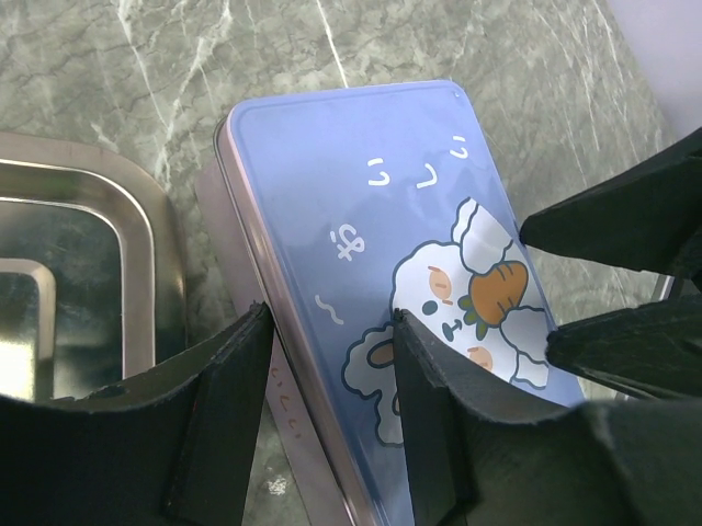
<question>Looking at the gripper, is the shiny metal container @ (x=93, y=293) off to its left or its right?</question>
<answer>Left.</answer>
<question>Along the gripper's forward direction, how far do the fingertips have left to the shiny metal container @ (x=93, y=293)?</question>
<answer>0.8 cm.</answer>
